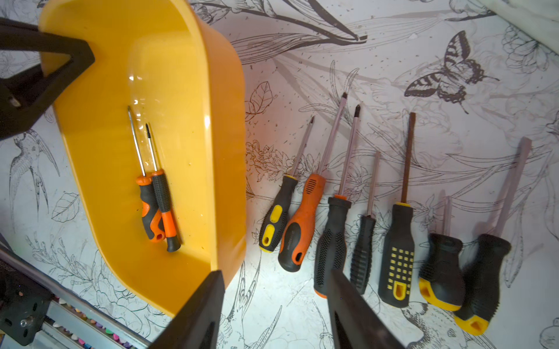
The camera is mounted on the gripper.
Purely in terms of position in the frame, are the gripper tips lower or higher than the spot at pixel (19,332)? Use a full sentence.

In the frame, the gripper tips appear higher than the spot at pixel (19,332).

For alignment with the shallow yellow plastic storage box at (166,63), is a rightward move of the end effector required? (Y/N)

N.

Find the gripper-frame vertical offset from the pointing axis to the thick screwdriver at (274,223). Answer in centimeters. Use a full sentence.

The TCP, moving up or down in the gripper frame to center on the thick screwdriver at (274,223), needs to go 5.6cm down.

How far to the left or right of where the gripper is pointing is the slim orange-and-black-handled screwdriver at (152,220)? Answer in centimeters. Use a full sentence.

With respect to the gripper tips, the lateral displacement of the slim orange-and-black-handled screwdriver at (152,220) is 14.6cm to the left.

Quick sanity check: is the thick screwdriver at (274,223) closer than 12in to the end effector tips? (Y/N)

Y.

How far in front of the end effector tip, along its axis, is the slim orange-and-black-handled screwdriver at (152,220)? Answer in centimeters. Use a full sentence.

Along the tool axis, the slim orange-and-black-handled screwdriver at (152,220) sits beyond the tool tip by 11.9cm.

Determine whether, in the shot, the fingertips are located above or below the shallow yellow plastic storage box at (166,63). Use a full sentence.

In the shot, the fingertips are below the shallow yellow plastic storage box at (166,63).

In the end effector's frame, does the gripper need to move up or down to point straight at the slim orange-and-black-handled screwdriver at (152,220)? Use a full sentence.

For pointing at the slim orange-and-black-handled screwdriver at (152,220), the required vertical shift in gripper coordinates is down.

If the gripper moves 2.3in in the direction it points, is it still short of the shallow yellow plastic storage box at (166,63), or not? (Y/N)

Y.

